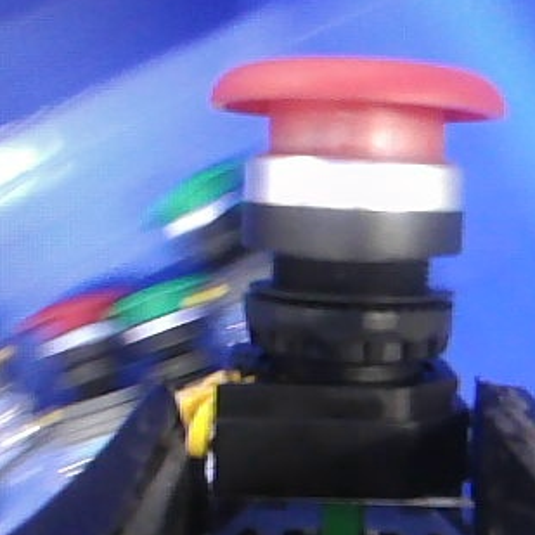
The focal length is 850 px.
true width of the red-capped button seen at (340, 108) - 1.2cm
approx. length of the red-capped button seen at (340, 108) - 3.7cm
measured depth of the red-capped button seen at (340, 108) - 10.5cm
